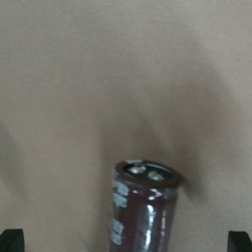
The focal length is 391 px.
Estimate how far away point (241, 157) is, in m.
0.18
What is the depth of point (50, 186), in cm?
18.7
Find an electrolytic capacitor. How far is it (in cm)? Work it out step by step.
Location: (139, 238)
Edge pixels: (110, 234), (169, 243)
Size in the image = sqrt((169 - 110)**2 + (243 - 234)**2) = 60 px
Real size ~ 2.6 cm
Depth = focal length * real size / size in the image = 391 * 2.6 / 60 = 16.9 cm
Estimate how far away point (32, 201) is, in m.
0.19
